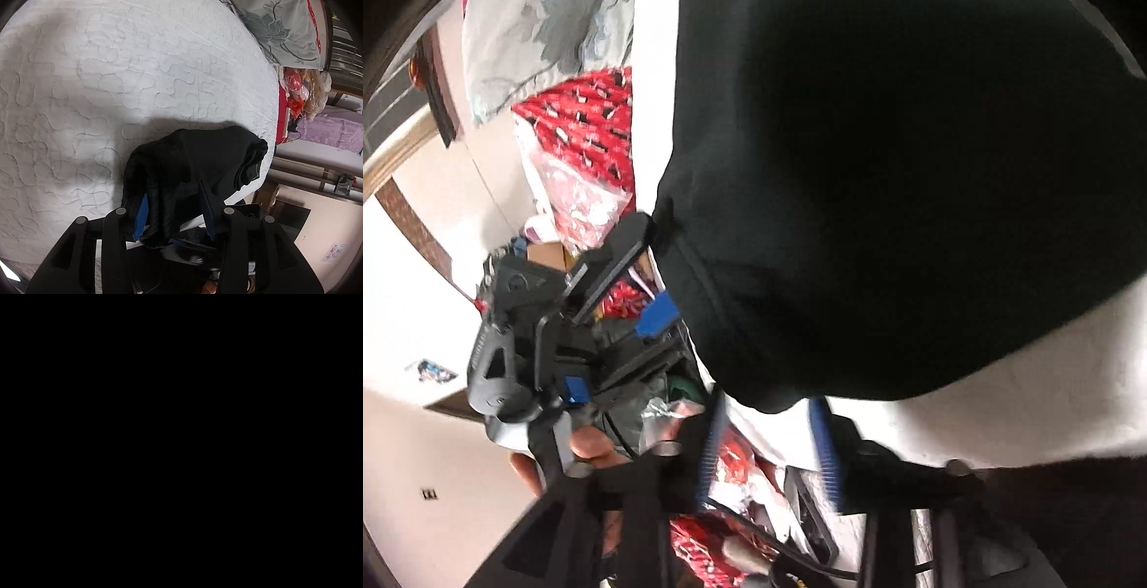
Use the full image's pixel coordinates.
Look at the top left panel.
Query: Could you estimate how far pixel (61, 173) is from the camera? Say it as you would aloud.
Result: Eighty-one millimetres.
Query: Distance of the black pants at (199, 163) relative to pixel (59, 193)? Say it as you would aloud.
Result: One hundred forty-four millimetres.
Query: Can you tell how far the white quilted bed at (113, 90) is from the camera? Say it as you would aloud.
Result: One hundred millimetres.
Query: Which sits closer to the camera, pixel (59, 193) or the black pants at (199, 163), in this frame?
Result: Pixel (59, 193).
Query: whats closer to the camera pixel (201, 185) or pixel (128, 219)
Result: Pixel (128, 219).
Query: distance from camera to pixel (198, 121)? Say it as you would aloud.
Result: One hundred sixty-eight millimetres.
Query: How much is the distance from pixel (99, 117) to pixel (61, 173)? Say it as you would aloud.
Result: Fifty-five millimetres.
